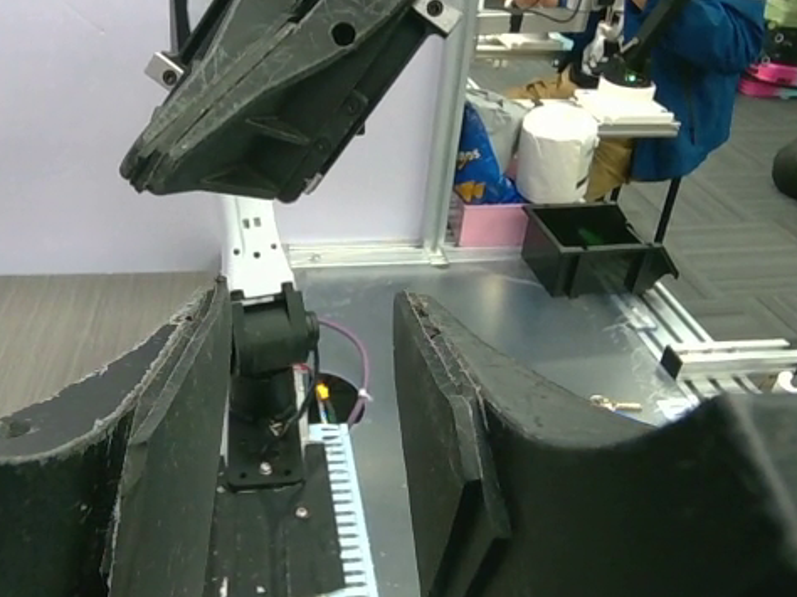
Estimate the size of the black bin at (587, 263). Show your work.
Actual size ≈ 17.3 cm
Edges: (523, 252), (662, 246)
Size in the image = √((662 - 523)² + (252 - 246)²) = 139 px
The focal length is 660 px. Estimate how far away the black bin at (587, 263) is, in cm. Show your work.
Depth = focal length · actual size / size in the image = 660 · 17.3 / 139 = 82.1 cm
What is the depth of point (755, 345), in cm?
74.9
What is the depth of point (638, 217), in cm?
251.9
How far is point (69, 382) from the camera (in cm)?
69.6
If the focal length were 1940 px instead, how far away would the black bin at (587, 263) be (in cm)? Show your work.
Depth = focal length · actual size / size in the image = 1940 · 17.3 / 139 = 241.5 cm
